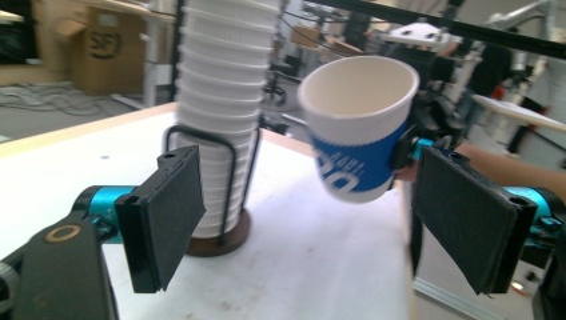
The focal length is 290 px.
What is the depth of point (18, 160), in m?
0.362
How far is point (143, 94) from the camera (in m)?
2.516
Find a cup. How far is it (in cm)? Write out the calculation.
Location: (357, 92)
Edge pixels: (329, 190), (366, 57)
Span in the image = √((366 − 329)² + (190 − 57)²) = 138 px
Physical span ≈ 10.2 cm
Distance from the camera = focal length × physical span ÷ span in the image = 290 × 10.2 ÷ 138 = 21.4 cm
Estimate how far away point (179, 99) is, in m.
0.256
